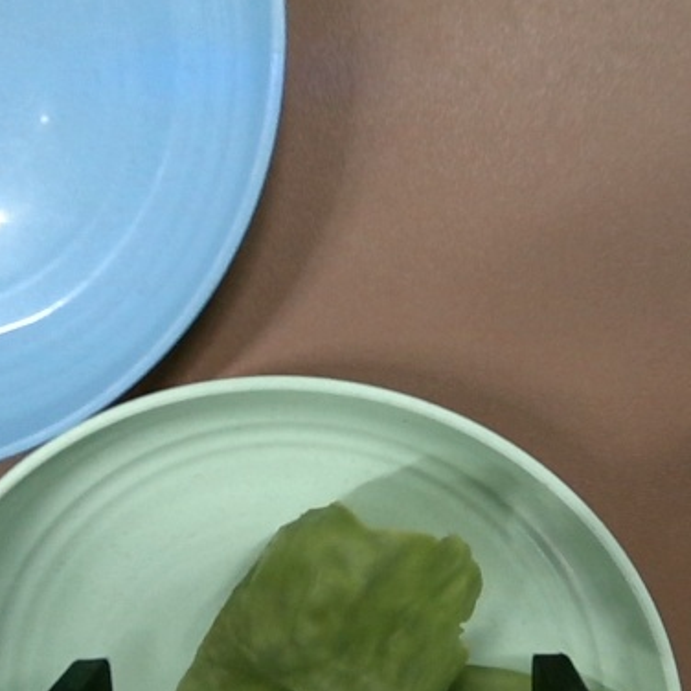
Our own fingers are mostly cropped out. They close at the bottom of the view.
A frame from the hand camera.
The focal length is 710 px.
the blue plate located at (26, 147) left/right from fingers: 2.8 inches to the left
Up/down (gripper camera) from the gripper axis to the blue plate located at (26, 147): up
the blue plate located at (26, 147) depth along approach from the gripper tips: 0.8 inches
